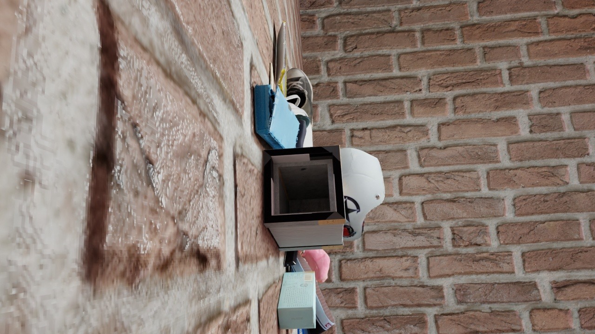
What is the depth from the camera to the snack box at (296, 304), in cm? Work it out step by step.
Edge pixels: (296, 272), (296, 329)
Real size parallel to the image plane ≈ 12.5 cm
Size in pixels = 329 − 272 = 57 px
Focal length ≈ 430 px
Depth = focal length × real size ÷ size in pixels = 430 × 12.5 ÷ 57 = 94.3 cm
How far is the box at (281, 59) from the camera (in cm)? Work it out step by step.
Edge pixels: (283, 21), (283, 95)
Real size parallel to the image plane ≈ 20.3 cm
Size in pixels = 95 − 21 = 74 px
Depth = focal length × real size ÷ size in pixels = 430 × 20.3 ÷ 74 = 118.0 cm
